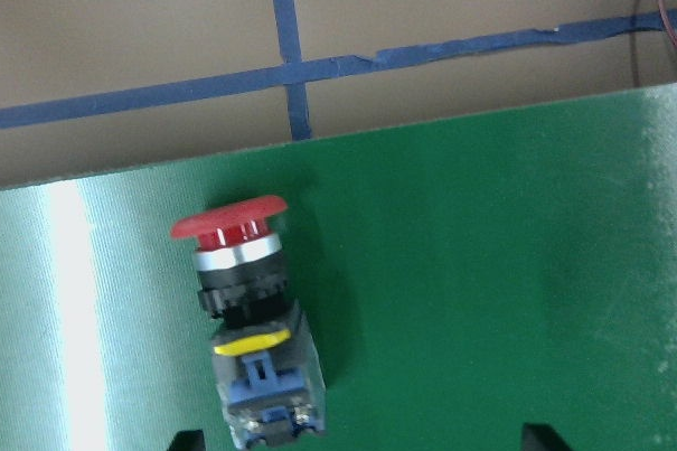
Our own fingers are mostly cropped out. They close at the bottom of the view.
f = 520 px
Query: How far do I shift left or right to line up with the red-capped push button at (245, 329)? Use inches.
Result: Left by 1.5 in.
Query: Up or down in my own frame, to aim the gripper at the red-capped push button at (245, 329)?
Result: Up.
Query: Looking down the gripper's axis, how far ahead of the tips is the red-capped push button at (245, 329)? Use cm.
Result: 1.3 cm.
